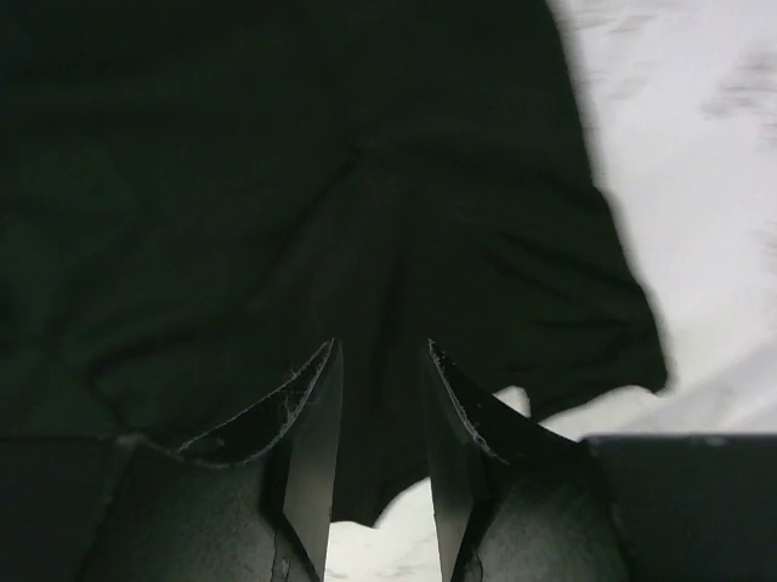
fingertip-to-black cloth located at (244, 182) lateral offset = Left 6.7 centimetres.
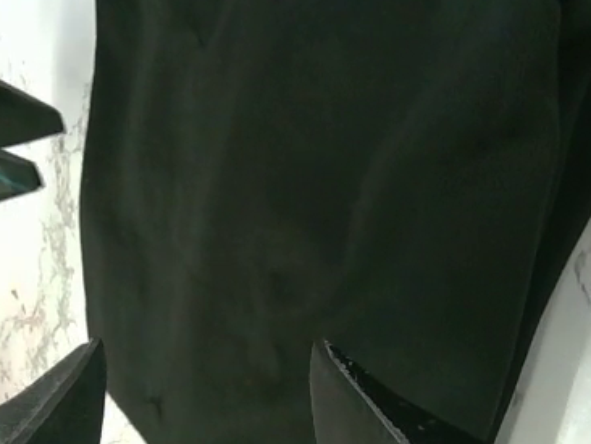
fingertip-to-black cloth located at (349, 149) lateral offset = Right 4.3 centimetres.
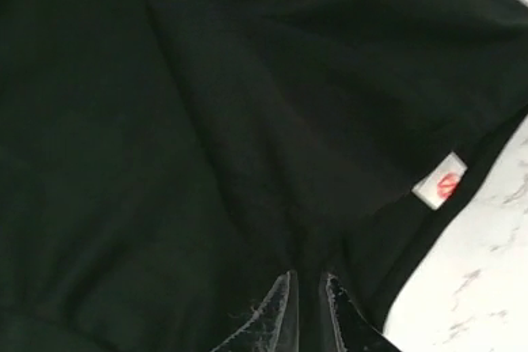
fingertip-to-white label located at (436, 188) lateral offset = Right 7.3 centimetres.
